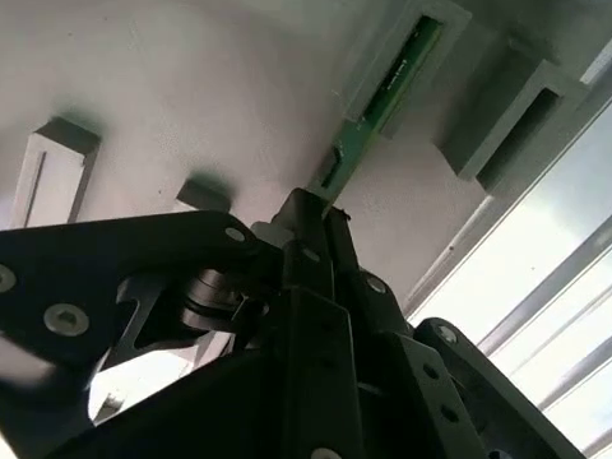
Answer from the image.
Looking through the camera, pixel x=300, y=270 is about 0.116 meters away.
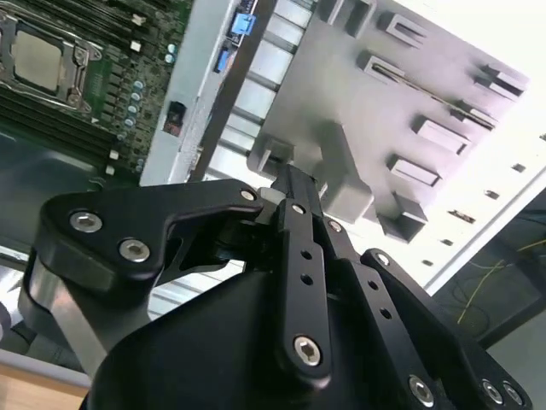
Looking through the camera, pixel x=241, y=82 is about 0.326 meters away.
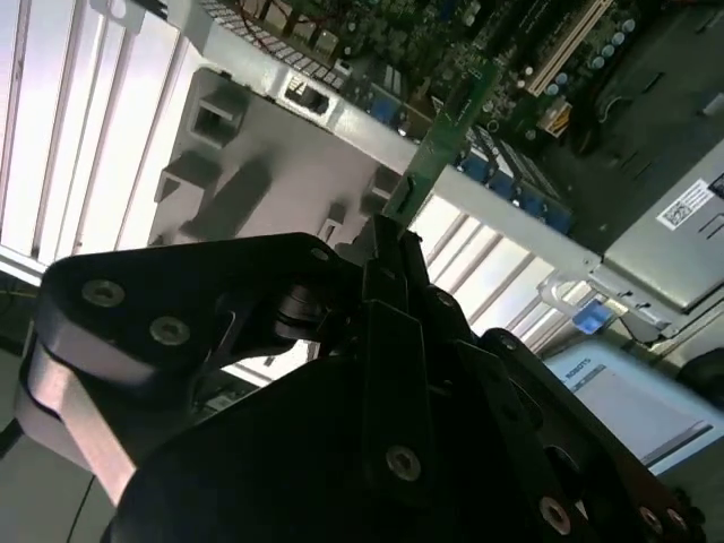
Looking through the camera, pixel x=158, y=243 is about 0.440 meters away.
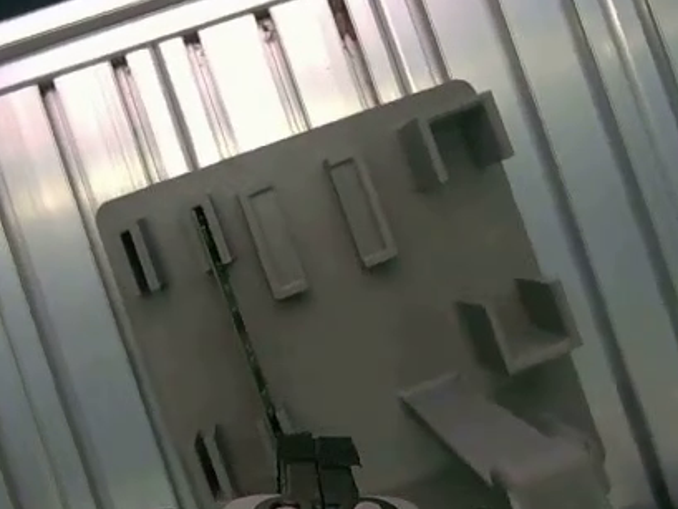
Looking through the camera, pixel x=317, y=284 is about 0.336 meters away.
